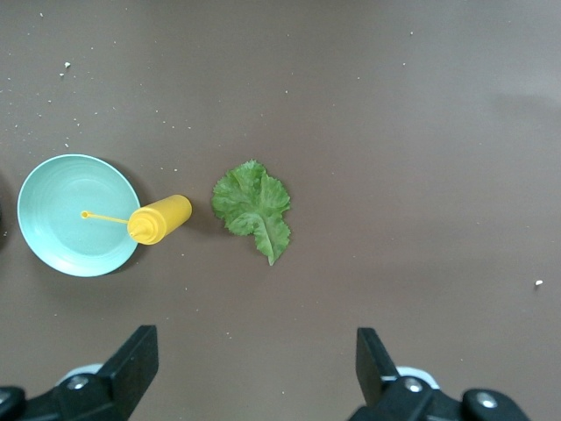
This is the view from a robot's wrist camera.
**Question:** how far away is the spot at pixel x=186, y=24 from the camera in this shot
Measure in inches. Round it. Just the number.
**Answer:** 20

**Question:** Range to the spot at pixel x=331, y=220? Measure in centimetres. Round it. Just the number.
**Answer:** 56

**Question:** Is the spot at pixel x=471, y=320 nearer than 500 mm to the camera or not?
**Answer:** No

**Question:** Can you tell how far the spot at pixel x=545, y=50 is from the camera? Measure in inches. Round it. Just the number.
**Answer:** 20

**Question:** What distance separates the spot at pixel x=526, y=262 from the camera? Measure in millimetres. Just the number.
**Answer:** 574

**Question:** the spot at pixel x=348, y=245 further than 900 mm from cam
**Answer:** No

